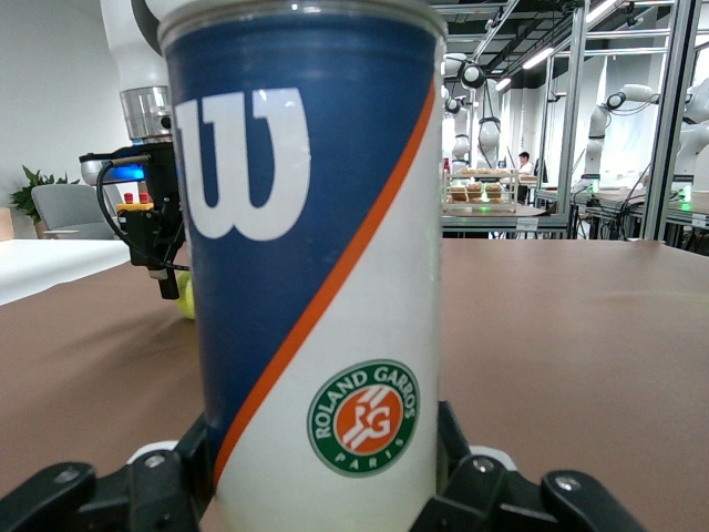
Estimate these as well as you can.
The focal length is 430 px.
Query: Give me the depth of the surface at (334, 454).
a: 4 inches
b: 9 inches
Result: a
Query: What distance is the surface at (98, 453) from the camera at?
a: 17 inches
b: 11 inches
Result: b
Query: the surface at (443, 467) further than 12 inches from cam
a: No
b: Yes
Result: a
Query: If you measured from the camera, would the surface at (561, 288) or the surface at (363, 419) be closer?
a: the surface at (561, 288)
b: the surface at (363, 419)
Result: b
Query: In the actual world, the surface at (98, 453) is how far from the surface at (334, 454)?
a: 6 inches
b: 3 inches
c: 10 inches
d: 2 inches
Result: c
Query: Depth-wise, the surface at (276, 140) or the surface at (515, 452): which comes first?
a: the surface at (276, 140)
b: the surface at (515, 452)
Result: a
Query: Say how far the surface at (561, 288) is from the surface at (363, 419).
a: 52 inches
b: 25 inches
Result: b
